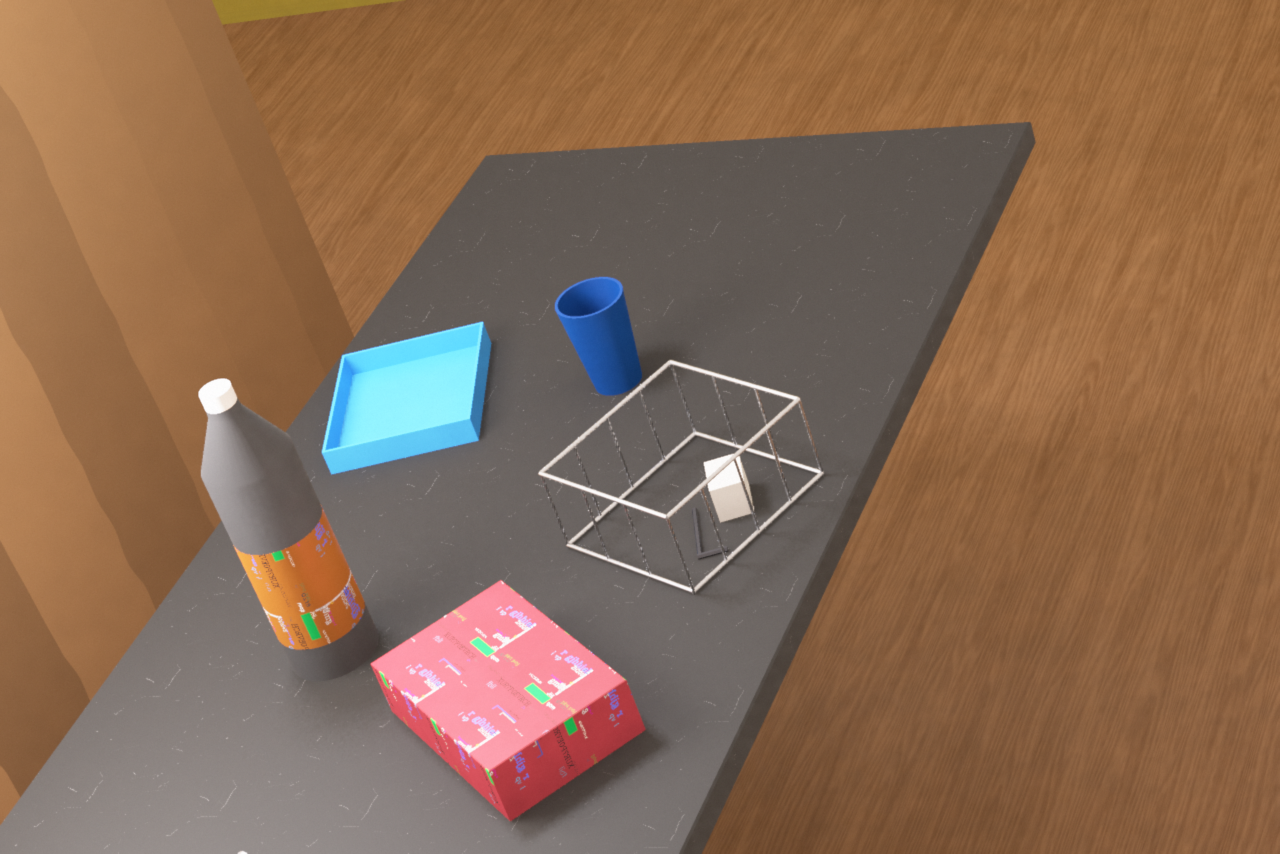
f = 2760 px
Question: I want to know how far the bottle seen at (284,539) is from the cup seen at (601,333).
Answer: roughly 45 centimeters

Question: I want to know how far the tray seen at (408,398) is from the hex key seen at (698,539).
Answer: roughly 49 centimeters

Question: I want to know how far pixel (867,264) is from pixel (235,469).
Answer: roughly 77 centimeters

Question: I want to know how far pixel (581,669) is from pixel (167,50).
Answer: roughly 123 centimeters

